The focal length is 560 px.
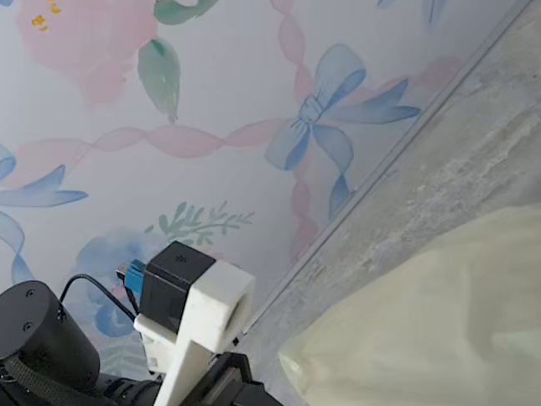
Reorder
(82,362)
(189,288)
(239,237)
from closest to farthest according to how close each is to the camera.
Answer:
(189,288) → (82,362) → (239,237)

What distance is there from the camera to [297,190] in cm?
75.4

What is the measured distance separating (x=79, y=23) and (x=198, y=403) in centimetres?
41.0

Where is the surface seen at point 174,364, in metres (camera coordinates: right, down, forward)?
(-0.046, 0.074, 0.274)

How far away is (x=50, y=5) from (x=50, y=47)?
38 mm

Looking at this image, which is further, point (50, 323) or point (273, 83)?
point (273, 83)

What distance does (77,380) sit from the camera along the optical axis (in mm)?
308

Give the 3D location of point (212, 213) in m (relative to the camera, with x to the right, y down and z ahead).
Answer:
(-0.074, 0.012, 0.718)

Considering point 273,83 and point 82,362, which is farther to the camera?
point 273,83

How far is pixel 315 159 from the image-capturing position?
74.8cm

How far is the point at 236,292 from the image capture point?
0.267 meters

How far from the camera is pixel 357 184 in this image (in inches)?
30.98

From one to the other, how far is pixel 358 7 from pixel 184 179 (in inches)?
9.93

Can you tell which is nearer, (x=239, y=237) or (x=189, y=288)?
(x=189, y=288)

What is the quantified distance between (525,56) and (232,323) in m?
0.485

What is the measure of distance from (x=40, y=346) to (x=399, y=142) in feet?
1.898

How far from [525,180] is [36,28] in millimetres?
462

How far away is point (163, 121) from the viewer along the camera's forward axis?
2.114ft

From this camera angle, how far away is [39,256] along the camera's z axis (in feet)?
2.105

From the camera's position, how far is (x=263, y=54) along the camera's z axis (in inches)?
26.36

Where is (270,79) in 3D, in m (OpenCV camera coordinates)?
(-0.007, -0.129, 0.683)

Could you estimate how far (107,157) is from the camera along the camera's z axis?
24.88 inches

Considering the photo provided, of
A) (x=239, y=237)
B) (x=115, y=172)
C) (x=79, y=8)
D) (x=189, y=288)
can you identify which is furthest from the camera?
(x=239, y=237)
